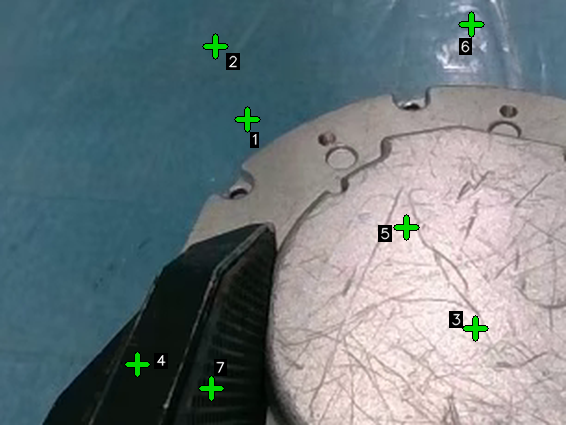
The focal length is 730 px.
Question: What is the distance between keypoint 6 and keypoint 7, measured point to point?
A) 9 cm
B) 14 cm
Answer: B)

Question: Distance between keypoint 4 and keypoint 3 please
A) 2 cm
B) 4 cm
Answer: B)

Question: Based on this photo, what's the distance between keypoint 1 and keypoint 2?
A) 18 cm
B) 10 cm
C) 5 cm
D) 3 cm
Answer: D)

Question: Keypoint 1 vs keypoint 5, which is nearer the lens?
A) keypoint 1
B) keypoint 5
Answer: B)

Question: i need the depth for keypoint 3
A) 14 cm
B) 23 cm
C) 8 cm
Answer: C)

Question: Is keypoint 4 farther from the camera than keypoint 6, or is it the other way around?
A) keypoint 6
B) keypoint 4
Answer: A)

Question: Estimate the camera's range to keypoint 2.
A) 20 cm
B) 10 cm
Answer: A)

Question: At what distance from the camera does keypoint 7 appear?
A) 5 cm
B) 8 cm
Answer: B)

